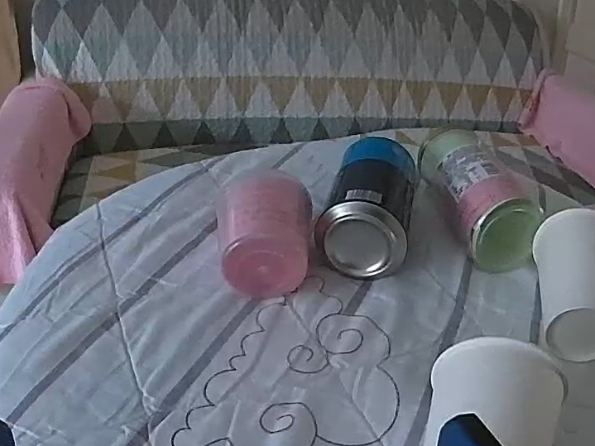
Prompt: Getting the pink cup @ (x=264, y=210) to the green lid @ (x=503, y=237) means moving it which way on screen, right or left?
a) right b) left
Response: a

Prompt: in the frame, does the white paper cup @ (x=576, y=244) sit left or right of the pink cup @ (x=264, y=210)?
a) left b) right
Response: b

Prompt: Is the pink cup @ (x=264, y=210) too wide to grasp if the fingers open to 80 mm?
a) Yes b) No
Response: b

